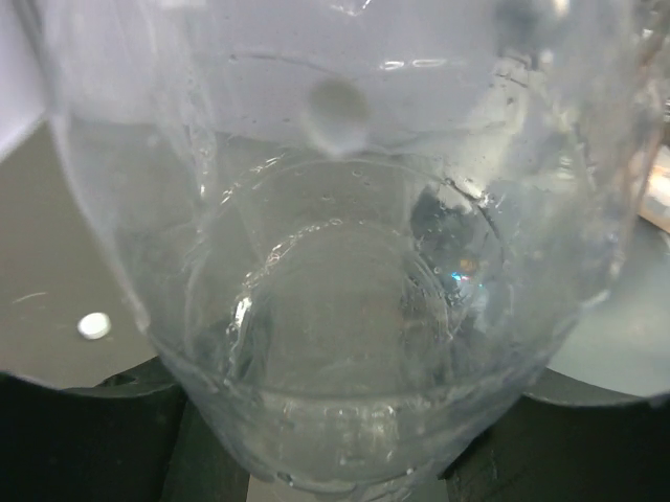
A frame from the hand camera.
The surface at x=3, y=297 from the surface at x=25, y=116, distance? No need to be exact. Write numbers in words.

forty-three centimetres

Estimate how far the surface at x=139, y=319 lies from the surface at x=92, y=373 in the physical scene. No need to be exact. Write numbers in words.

eight centimetres

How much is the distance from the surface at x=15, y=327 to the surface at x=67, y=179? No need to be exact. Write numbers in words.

twenty-nine centimetres

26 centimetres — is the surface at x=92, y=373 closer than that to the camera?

no

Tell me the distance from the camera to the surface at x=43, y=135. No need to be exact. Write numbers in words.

seventy-six centimetres

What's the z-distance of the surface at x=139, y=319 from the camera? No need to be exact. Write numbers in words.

fifty-two centimetres

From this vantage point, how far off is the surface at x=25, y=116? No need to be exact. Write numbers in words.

seventy-seven centimetres

